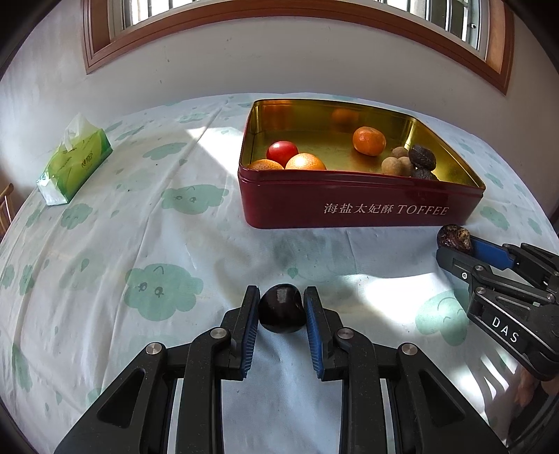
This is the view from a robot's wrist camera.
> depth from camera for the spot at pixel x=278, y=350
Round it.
Depth: 4 inches.
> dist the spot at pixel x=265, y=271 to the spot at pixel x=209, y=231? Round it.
Roughly 2 inches in a straight line.
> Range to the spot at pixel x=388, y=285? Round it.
5 inches.
